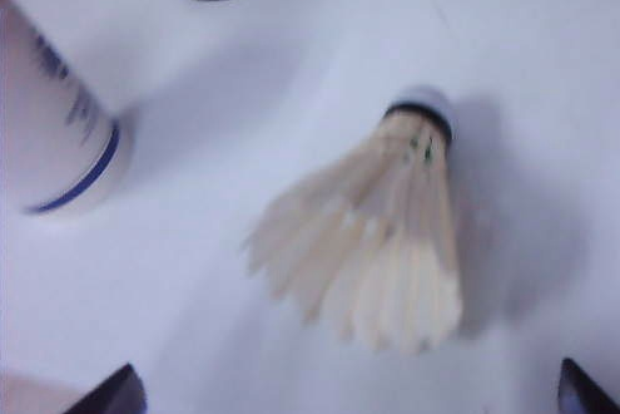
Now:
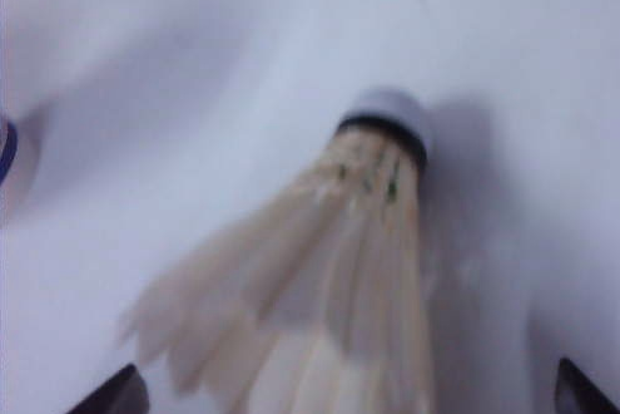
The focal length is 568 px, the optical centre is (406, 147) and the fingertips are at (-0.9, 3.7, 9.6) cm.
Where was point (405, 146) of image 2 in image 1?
[436, 126]
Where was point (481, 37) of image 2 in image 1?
[493, 49]
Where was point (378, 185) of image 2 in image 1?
[419, 149]
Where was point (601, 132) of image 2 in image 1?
[584, 117]
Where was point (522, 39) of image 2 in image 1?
[525, 51]
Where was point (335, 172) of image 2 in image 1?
[387, 139]
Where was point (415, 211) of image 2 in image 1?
[444, 170]
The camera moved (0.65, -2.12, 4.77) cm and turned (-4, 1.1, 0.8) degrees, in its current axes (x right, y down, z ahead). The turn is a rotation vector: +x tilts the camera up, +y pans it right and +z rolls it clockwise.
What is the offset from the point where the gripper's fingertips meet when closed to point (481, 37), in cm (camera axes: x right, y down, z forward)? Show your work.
In image 1: (493, 49)
Lens distortion: small
With the camera's turn undone = (493, 49) rotated by (4, -1.1, -0.8) degrees = (481, 7)
Shift in y = 7 - 37 = -30 px
Pixels from centre = 7 - 147 = -140 px
Depth = (focal length * move down - pixels from centre * move ahead) / shift = (568 * (-2.12) - (-140) * 4.77) / (-30) = (-1204.16 - (-667.8)) / (-30) = -536.36 / (-30) = 17.9 cm
Right of the camera = (x - centre x) * depth / focal length = (481 - 406) * 17.9 / 568 = 2.4 cm
Down from the camera = (y - centre y) * depth / focal length = (37 - 147) * 17.9 / 568 = -3.5 cm
From the fingertips = (right, down, depth) - fingertips = (2.4, -3.5, 17.9) - (-0.9, 3.7, 9.6) = (3.3, -7.2, 8.3) cm
Between the fingers? no
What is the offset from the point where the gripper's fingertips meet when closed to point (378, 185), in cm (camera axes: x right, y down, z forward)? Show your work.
In image 1: (419, 149)
Lens distortion: small
With the camera's turn undone = (419, 149) rotated by (4, -1.1, -0.8) degrees = (408, 109)
Shift in y = 109 - 185 = -76 px
Pixels from centre = 109 - 147 = -38 px
Depth = (focal length * move down - pixels from centre * move ahead) / shift = (568 * (-2.12) - (-38) * 4.77) / (-76) = (-1204.16 - (-181.26)) / (-76) = -1022.9 / (-76) = 13.5 cm
Right of the camera = (x - centre x) * depth / focal length = (378 - 406) * 13.5 / 568 = -0.7 cm
Down from the camera = (y - centre y) * depth / focal length = (185 - 147) * 13.5 / 568 = 0.9 cm
From the fingertips = (right, down, depth) - fingertips = (-0.7, 0.9, 13.5) - (-0.9, 3.7, 9.6) = (0.2, -2.8, 3.9) cm
Between the fingers? no
